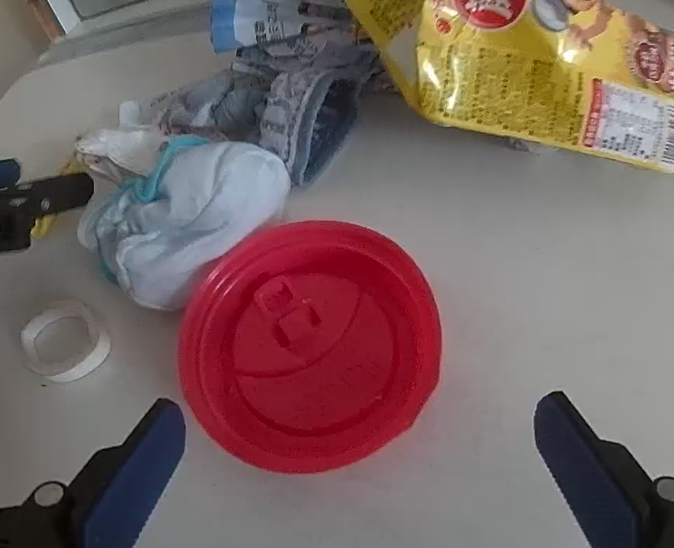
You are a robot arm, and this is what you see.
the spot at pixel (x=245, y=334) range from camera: 5.9 inches
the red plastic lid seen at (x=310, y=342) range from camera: 5.7 inches
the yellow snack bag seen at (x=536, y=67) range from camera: 5.0 inches
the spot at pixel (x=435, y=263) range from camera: 6.2 inches
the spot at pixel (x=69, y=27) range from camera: 14.5 inches
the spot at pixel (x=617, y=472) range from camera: 2.6 inches
